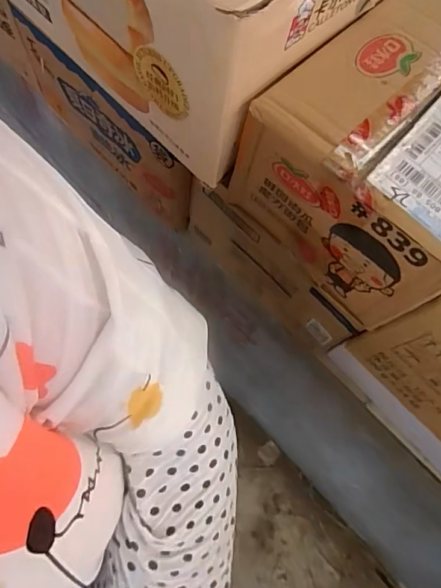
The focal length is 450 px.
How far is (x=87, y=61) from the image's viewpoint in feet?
1.37

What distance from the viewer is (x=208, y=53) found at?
0.866 feet

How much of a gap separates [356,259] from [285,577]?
1.19 m

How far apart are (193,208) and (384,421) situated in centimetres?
35.8

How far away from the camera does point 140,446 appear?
0.30m

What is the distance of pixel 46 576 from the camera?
0.24 m

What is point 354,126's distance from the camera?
303mm

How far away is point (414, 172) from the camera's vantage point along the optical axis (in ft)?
0.98

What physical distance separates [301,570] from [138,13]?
4.535 feet

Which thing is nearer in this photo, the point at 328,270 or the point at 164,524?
the point at 164,524

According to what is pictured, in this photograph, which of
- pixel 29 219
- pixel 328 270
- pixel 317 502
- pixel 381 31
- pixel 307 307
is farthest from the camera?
pixel 317 502

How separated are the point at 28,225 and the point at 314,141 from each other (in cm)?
20.2

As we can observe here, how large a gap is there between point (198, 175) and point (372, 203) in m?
0.18

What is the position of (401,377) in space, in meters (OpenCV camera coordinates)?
(0.170, 0.066, 0.463)

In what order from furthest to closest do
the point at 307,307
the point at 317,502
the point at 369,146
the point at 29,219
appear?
the point at 317,502 → the point at 307,307 → the point at 369,146 → the point at 29,219

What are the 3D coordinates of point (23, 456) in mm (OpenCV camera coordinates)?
(-86, 64, 216)

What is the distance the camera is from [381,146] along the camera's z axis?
0.30m

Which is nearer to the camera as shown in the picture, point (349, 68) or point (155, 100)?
point (349, 68)

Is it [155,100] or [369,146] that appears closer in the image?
[369,146]

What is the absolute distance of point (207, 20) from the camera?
236mm

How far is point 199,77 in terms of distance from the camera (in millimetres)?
292

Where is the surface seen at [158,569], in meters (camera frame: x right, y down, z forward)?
(-0.039, 0.153, 0.319)
